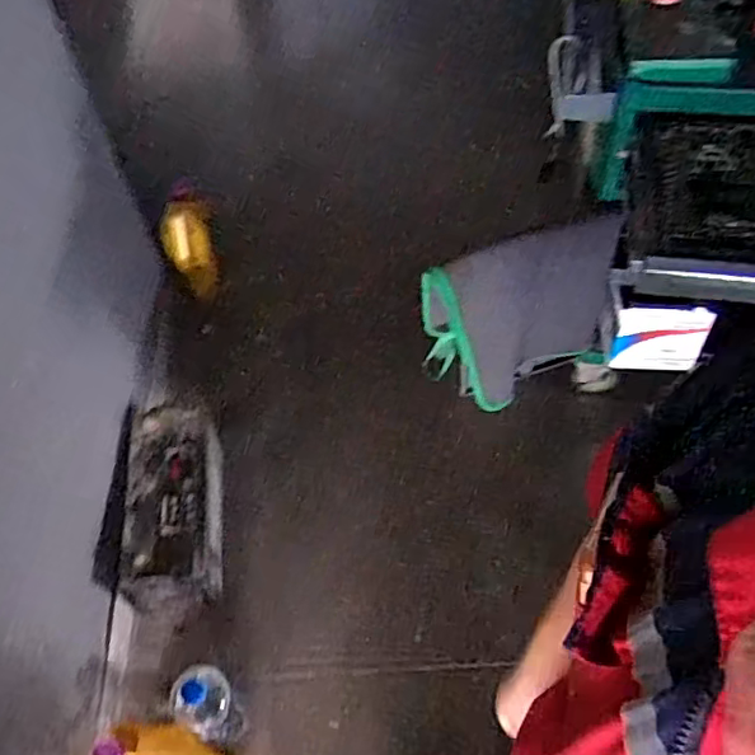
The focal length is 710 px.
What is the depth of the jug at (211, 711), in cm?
133.4
